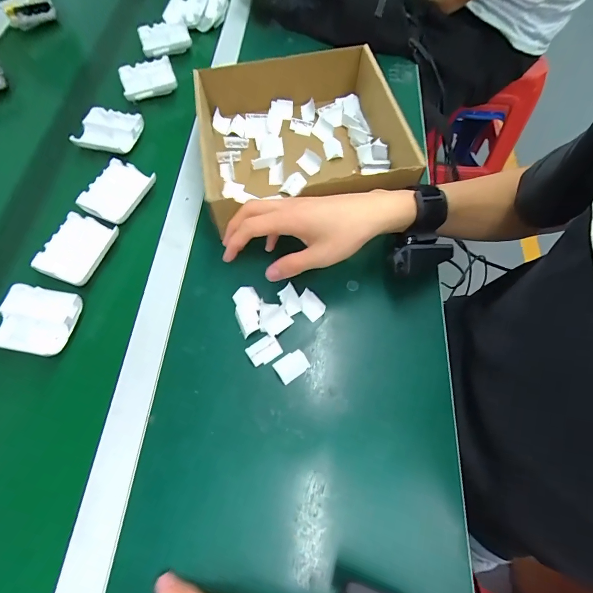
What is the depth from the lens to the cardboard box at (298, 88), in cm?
44.0
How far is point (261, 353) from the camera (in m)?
0.352
